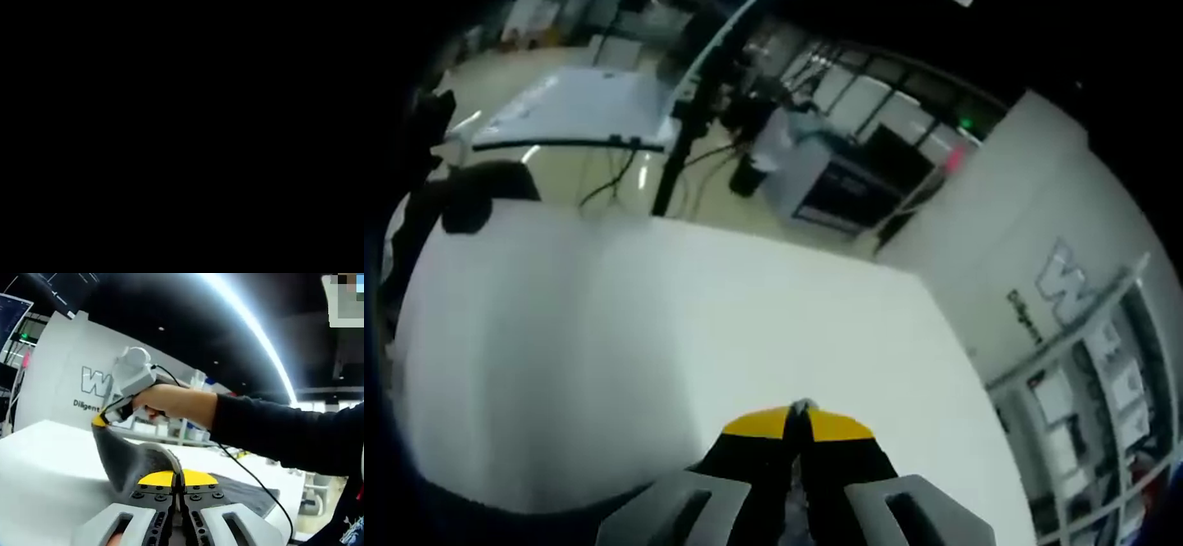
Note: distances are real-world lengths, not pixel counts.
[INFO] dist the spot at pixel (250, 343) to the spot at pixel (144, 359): 2.99 m
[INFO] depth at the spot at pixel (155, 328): 2.60 m
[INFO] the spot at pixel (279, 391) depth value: 4.34 m
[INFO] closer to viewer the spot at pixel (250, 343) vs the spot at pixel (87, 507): the spot at pixel (87, 507)
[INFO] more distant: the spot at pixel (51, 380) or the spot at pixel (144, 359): the spot at pixel (51, 380)
